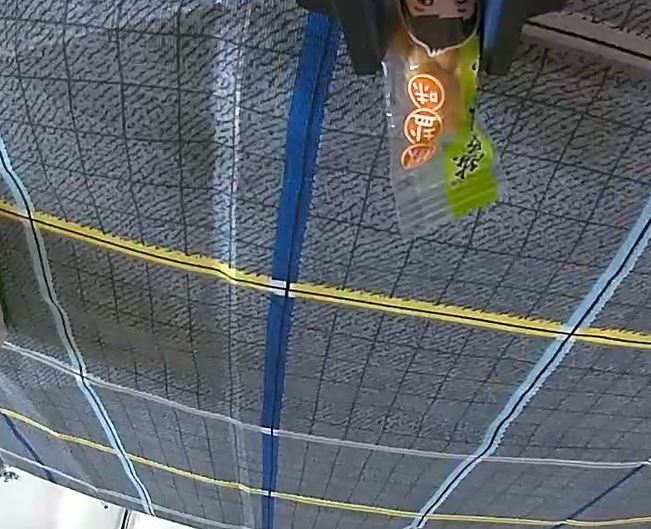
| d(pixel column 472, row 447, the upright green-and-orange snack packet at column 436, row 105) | 206 millimeters |
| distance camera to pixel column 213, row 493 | 374 millimeters |
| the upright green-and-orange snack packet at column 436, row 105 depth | 109 millimeters |
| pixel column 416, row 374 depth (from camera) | 222 millimeters |
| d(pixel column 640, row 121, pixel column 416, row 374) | 134 millimeters |
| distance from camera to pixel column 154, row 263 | 196 millimeters |
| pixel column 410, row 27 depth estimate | 100 millimeters |
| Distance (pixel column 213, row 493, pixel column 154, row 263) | 242 millimeters |
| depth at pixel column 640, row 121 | 125 millimeters |
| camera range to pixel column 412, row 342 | 206 millimeters |
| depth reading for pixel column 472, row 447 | 265 millimeters |
